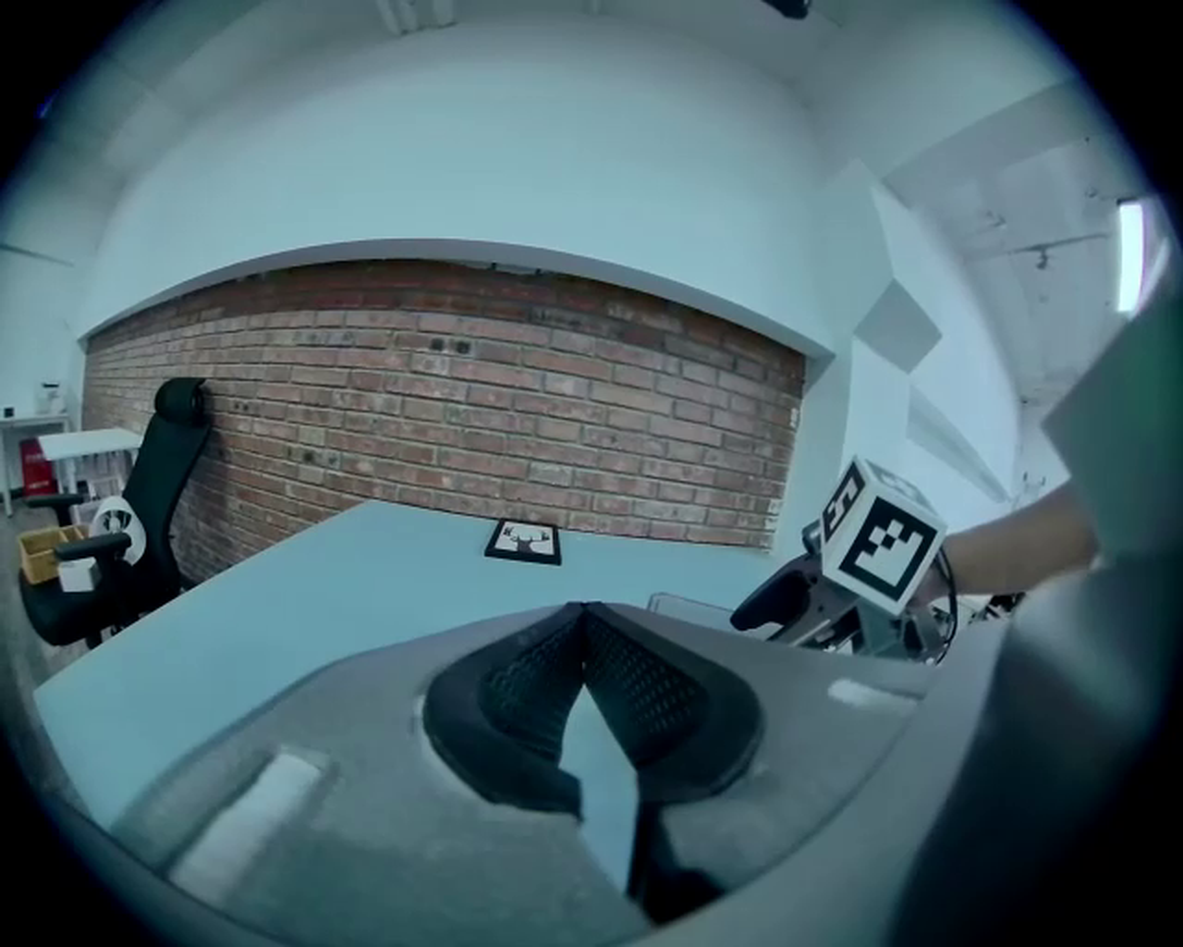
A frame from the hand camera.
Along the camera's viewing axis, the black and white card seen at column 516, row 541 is 59.4 centimeters out.
